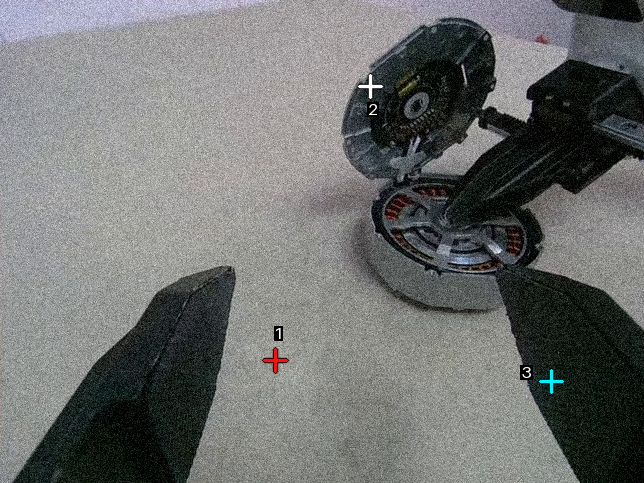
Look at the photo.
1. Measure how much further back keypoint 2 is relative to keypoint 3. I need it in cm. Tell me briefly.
The extra depth of keypoint 2 over keypoint 3 is 6.7 cm.
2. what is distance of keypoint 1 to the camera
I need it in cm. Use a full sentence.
As far as I can tell, keypoint 1 is 16.5 cm from the camera.
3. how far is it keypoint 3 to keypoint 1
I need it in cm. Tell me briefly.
distance from keypoint 3 to keypoint 1 is roughly 10.9 cm
